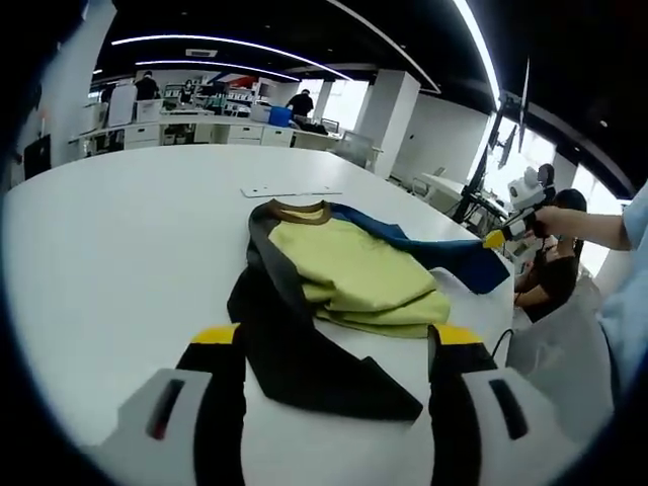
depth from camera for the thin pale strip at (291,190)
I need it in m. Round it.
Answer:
0.53 m
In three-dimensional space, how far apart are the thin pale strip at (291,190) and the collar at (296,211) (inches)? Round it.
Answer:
5 in
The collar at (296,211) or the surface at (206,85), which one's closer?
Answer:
The collar at (296,211)
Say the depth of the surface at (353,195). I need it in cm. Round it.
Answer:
64 cm
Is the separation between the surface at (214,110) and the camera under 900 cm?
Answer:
Yes
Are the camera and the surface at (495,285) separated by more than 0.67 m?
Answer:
No
